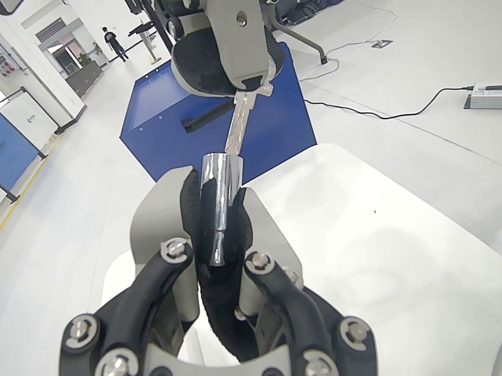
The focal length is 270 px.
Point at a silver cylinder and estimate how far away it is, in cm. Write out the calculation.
Location: (221, 171)
Edge pixels: (217, 266), (222, 153)
Span in the image = √((222 − 217)² + (266 − 153)²) = 113 px
Physical span ≈ 4.9 cm
Depth = focal length × physical span / span in the image = 270 × 4.9 / 113 = 11.7 cm
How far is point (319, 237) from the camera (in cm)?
42.5
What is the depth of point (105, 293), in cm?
56.5
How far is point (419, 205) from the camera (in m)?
0.384
